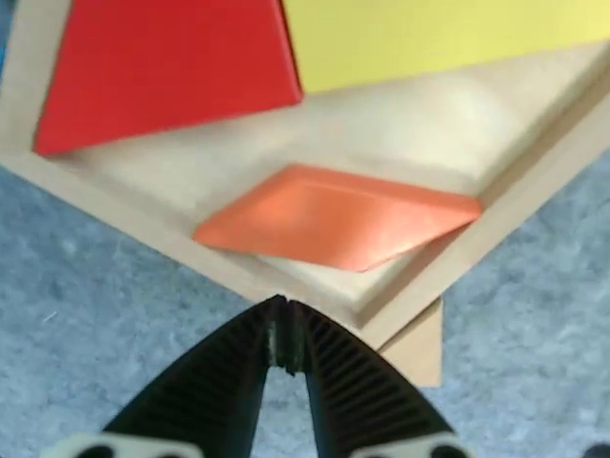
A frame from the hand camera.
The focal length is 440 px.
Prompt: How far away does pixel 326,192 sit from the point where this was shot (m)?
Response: about 0.109 metres

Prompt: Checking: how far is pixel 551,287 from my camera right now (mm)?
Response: about 129 millimetres

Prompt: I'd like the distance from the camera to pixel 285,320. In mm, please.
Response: about 113 millimetres

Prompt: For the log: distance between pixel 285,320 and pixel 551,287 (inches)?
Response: about 3.1 inches

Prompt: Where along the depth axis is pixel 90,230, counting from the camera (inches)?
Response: about 5.3 inches

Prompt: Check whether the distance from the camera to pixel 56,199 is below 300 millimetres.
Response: yes

